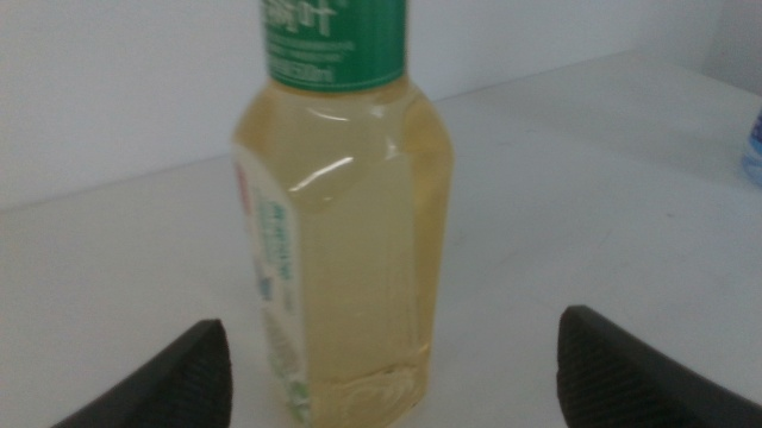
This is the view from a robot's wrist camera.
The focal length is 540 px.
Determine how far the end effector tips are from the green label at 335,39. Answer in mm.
123 mm
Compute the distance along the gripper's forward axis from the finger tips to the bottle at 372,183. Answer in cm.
8.6 cm
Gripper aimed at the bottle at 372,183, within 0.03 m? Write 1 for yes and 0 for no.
1
